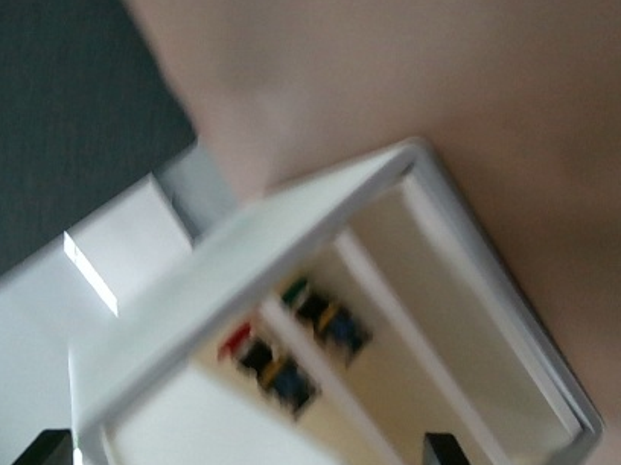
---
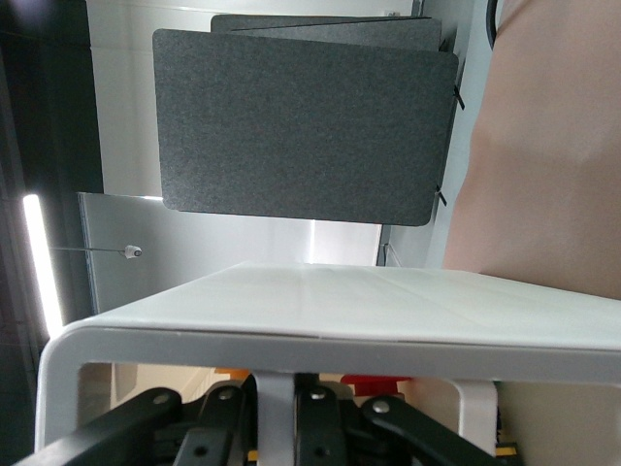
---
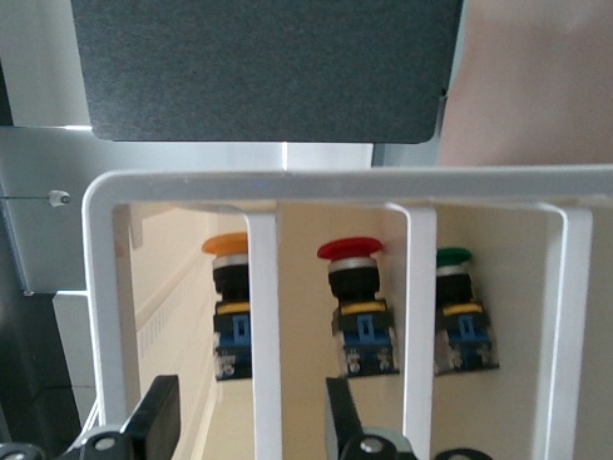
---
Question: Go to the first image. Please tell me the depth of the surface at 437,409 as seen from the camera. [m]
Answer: about 0.455m

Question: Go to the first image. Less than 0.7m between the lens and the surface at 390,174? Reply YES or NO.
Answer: YES

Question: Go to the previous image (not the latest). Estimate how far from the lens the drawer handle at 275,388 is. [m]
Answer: about 0.119m

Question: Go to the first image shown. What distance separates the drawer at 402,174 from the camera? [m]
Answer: about 0.412m

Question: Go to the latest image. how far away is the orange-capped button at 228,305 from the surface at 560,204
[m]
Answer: about 0.159m

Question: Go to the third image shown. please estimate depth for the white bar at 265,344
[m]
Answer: about 0.203m

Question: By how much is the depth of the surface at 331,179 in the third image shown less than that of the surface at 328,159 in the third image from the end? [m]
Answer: 0.351m

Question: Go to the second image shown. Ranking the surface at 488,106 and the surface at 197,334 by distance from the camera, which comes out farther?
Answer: the surface at 488,106

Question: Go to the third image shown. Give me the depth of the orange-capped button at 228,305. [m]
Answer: about 0.247m

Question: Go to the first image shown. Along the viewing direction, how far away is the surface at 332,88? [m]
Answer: about 0.464m

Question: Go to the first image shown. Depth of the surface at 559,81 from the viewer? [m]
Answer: about 0.300m

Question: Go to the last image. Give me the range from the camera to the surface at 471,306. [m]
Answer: about 0.299m

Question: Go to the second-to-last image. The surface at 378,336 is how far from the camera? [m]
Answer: about 0.116m

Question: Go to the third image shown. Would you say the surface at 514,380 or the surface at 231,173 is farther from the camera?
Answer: the surface at 514,380

